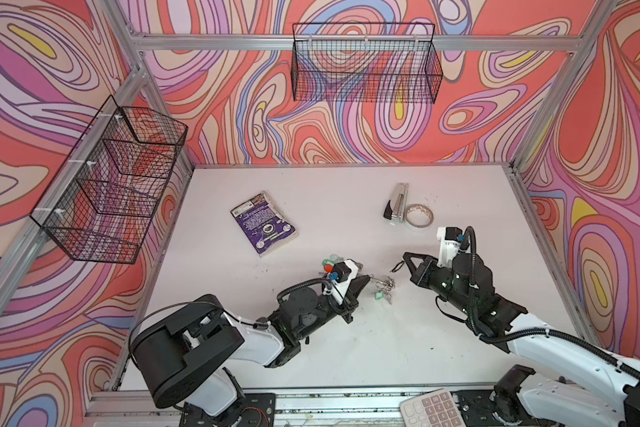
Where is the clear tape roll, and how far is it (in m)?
(419, 217), 1.092 m
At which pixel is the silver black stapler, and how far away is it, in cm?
(394, 210), 108.3 cm
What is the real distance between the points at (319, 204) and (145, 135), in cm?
55.4
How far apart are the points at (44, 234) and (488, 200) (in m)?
1.162
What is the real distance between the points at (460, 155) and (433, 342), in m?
0.699
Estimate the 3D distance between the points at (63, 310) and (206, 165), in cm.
67.0
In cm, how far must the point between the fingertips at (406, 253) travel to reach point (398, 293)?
16.1
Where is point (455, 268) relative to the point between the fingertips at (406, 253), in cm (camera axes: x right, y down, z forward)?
5.4, -0.4, -19.2
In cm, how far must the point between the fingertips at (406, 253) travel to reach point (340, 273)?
21.7
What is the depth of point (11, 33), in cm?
59.4
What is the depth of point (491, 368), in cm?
81.6
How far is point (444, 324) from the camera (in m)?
0.878
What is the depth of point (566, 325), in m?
0.889
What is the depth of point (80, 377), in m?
0.738
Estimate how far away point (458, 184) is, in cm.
118.7
